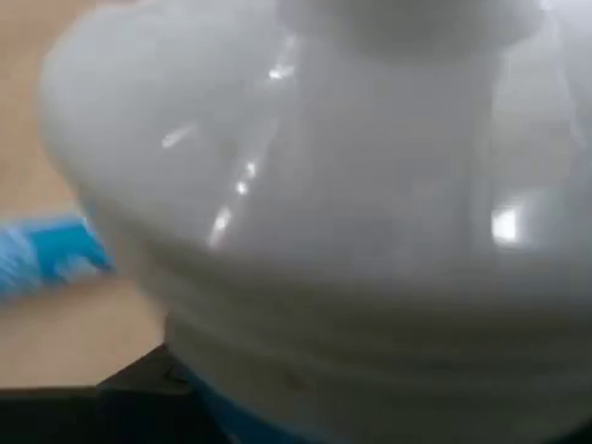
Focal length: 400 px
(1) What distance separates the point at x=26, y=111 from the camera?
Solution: 36.1 cm
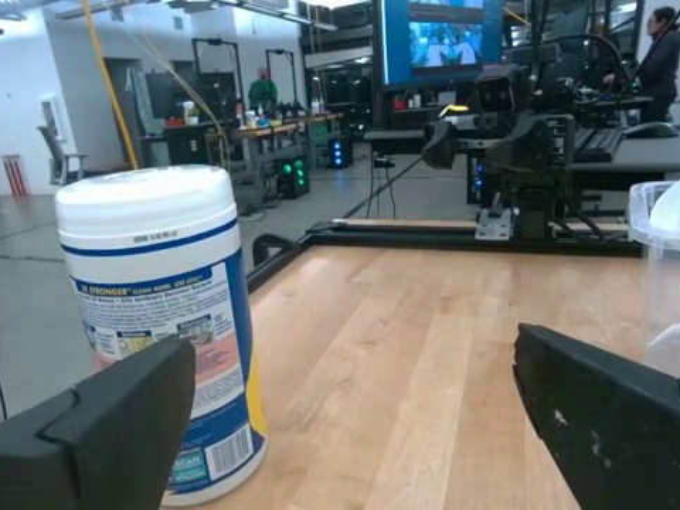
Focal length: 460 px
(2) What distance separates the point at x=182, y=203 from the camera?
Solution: 24.1 cm
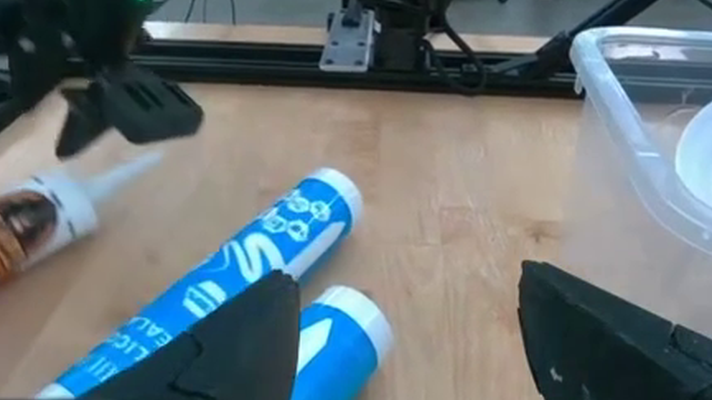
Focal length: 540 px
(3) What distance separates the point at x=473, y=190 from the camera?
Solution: 42.2 cm
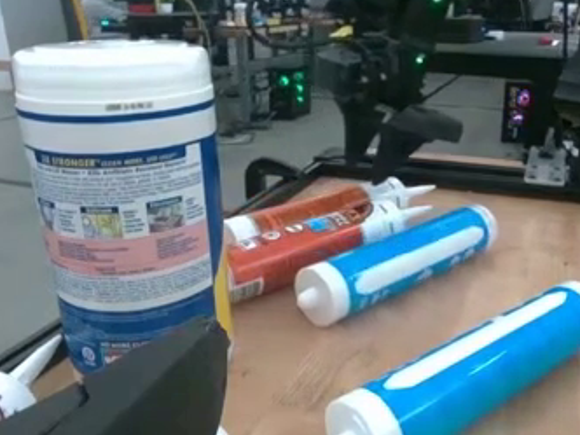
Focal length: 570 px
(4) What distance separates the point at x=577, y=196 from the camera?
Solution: 67.0 cm
